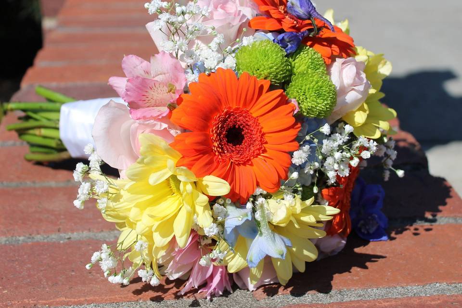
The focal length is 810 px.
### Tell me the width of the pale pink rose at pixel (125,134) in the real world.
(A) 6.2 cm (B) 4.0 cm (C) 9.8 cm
A

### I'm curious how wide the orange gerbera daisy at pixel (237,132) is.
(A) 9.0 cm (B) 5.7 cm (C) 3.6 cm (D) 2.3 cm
A

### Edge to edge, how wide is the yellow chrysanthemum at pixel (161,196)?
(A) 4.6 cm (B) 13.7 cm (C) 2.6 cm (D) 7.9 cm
D

